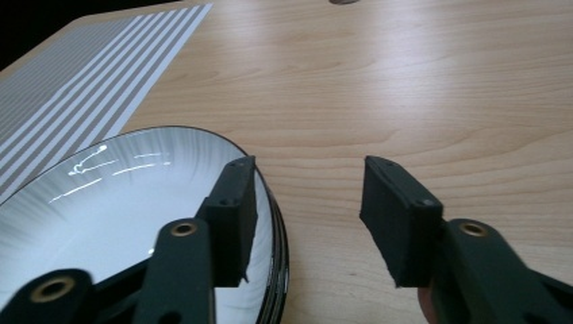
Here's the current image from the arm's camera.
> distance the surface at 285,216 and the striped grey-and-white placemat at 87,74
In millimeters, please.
375
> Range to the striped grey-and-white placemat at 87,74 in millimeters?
397
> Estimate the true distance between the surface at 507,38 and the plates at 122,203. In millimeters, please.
344
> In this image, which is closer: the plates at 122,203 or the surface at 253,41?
plates at 122,203
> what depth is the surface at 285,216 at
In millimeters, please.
189
